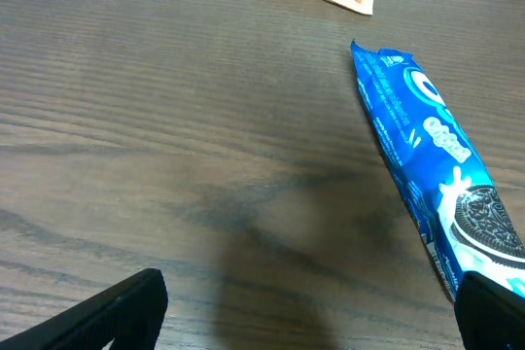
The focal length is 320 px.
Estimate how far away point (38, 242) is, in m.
0.185
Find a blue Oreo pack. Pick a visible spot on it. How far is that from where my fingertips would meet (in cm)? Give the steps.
Where the fingertips would meet: pixel (305, 287), depth ≈ 9.5 cm
Blue Oreo pack: pixel (438, 173), depth ≈ 17.0 cm
Forward = object depth − fingertip depth = 17.0 − 9.5 = 7.5 cm
Right of the fingertips ≈ 7.1 cm
Down from the fingertips ≈ -3.5 cm
Straight-line distance = √(forward² + right² + down²) = √(7.5² + 7.1² + (-3.5)²) = 10.9 cm
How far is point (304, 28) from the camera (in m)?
0.252
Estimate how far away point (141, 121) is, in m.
0.217
